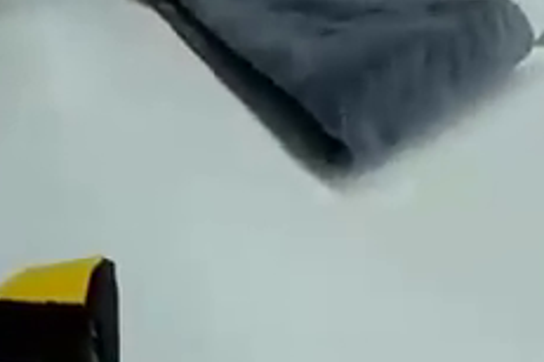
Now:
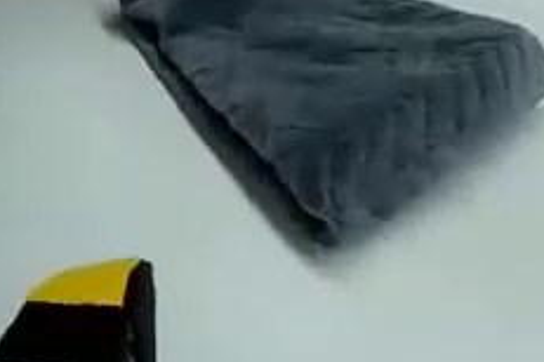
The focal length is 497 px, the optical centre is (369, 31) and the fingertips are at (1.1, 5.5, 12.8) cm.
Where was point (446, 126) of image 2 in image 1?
[443, 69]
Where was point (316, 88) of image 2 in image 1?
[329, 39]
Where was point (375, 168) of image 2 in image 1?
[384, 99]
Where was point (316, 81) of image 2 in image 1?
[328, 34]
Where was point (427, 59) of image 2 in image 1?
[425, 17]
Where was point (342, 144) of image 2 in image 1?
[357, 78]
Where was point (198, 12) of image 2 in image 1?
out of view
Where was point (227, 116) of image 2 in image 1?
[250, 60]
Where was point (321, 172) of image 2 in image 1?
[338, 100]
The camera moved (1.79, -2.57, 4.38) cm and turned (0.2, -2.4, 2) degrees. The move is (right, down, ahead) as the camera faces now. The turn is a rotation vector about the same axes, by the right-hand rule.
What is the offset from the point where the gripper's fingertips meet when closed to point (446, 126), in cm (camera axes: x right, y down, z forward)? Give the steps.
Same point in image 1: (443, 69)
Lens distortion: small
Without the rotation = (443, 69) rotated by (-0.2, 2.4, -2) degrees = (466, 68)
Disparity in y = 68 - 126 = -58 px
Pixels from centre = 68 - 31 = 37 px
Depth = (focal length · move down - pixels from centre · move ahead) / disparity = (497 · (-2.57) - 37 · 4.38) / (-58) = (-1277.29 - 162.06) / (-58) = -1439.35 / (-58) = 24.8 cm
Right of the camera = (x - centre x) · depth / focal length = (446 - 369) · 24.8 / 497 = 3.8 cm
Down from the camera = (y - centre y) · depth / focal length = (126 - 31) · 24.8 / 497 = 4.7 cm
Offset = (right, down, depth) - fingertips = (3.8, 4.7, 24.8) - (1.1, 5.5, 12.8) = (2.7, -0.8, 12.0) cm
If I closed now, would that point be between the fingertips? no
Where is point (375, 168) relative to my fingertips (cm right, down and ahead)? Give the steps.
Same point in image 1: (384, 99)
Lens distortion: small
Without the rotation = (384, 99) rotated by (-0.2, 2.4, -2) degrees = (407, 100)
Disparity in y = 100 - 168 = -68 px
Pixels from centre = 100 - 31 = 69 px
Depth = (focal length · move down - pixels from centre · move ahead) / disparity = (497 · (-2.57) - 69 · 4.38) / (-68) = (-1277.29 - 302.22) / (-68) = -1579.51 / (-68) = 23.2 cm
Right of the camera ≈ 0.3 cm
Down from the camera ≈ 6.6 cm
Offset = (right, down, depth) - fingertips = (0.3, 6.6, 23.2) - (1.1, 5.5, 12.8) = (-0.8, 1.1, 10.4) cm
If I closed now, would that point be between the fingertips? no
